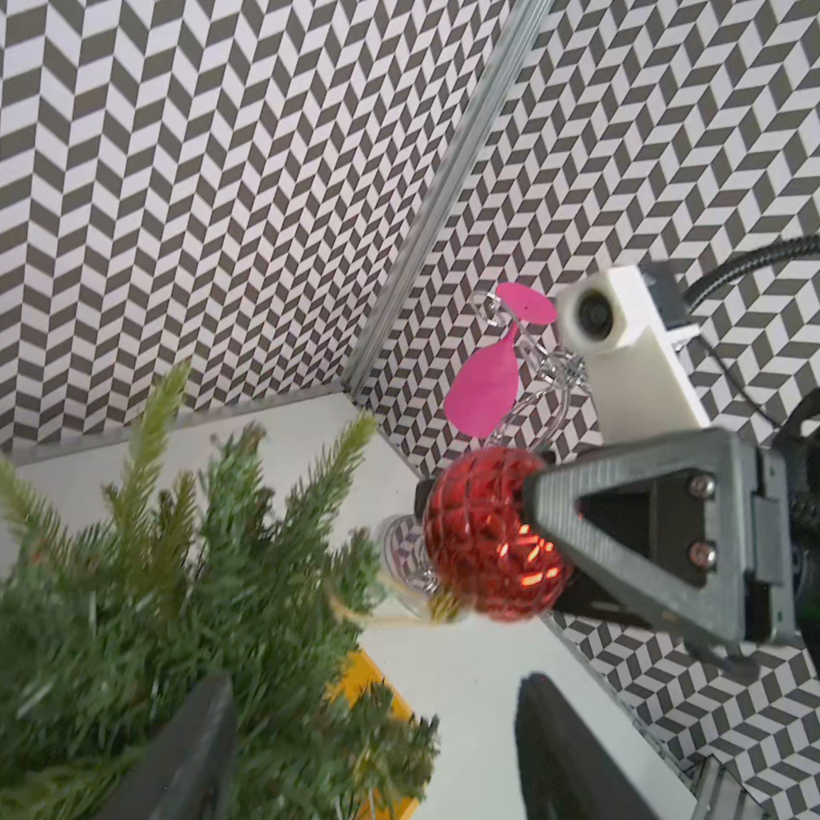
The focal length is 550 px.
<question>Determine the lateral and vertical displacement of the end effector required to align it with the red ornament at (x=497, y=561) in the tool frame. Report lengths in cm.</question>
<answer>Right: 4.9 centimetres, down: 3.6 centimetres</answer>
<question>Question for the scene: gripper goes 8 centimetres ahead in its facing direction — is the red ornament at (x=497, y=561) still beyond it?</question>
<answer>No</answer>
